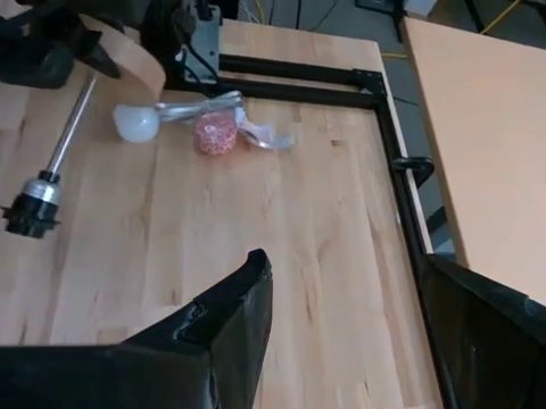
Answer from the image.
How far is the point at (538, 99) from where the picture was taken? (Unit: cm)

~81.0 centimetres

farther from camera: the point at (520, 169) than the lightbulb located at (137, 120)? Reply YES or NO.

YES

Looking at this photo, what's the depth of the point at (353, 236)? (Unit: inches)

~21.0 inches

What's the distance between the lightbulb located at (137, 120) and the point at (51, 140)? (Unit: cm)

~12.3 centimetres

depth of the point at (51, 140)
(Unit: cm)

~53.0 centimetres

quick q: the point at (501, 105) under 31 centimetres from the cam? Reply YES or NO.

NO

